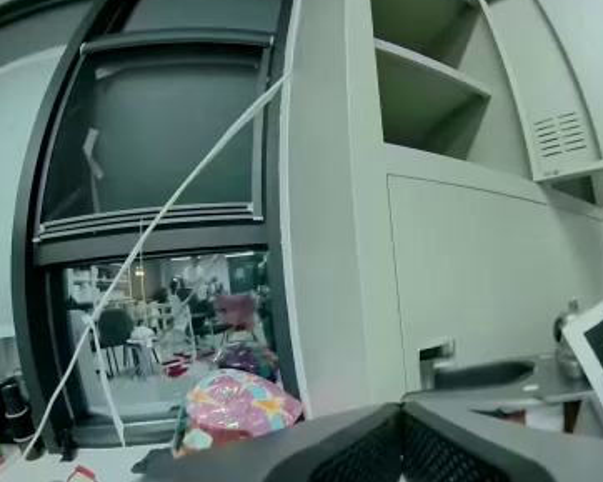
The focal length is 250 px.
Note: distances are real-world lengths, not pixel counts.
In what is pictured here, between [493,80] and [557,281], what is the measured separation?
1.158 feet

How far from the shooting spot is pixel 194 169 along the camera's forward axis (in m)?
1.01

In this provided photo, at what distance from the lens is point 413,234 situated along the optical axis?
0.19 metres

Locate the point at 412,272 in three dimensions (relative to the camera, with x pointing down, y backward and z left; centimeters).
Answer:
(2.4, -18.0, -8.4)

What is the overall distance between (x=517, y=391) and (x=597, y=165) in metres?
0.31

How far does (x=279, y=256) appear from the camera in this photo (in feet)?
2.80

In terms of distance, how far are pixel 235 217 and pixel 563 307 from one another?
0.89 m

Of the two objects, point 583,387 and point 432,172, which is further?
point 432,172

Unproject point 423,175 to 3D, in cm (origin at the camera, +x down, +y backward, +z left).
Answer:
(-5.9, -19.8, -10.1)

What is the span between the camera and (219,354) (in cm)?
109.4

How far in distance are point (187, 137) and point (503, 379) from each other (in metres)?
1.19

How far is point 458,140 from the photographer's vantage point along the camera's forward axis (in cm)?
40.7

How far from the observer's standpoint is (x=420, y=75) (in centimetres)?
32.5

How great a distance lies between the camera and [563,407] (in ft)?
0.20

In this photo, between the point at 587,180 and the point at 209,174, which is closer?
the point at 587,180

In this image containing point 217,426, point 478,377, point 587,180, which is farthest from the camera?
point 217,426

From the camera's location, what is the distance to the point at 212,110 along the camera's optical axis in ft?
3.38

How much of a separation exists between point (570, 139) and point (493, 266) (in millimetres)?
235

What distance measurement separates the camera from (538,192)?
0.23 m

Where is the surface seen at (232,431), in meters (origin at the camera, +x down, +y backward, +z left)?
(0.423, -0.511, 0.190)

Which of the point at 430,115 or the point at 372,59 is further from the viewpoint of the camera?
the point at 430,115

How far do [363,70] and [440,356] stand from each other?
0.857 ft

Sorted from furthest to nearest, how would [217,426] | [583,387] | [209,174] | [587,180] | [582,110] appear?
[209,174]
[217,426]
[587,180]
[582,110]
[583,387]
